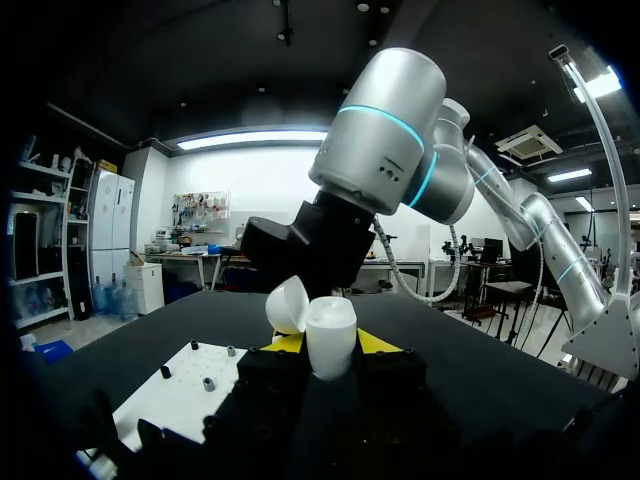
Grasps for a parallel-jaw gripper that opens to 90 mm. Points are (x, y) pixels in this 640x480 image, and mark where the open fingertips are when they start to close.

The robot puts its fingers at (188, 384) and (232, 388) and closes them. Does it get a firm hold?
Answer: Yes

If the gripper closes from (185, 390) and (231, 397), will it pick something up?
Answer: No

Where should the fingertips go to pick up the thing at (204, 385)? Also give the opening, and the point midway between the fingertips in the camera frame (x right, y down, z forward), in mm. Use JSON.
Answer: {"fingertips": [[189, 386], [230, 386]], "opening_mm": 46, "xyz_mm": [-129, 139, 156]}

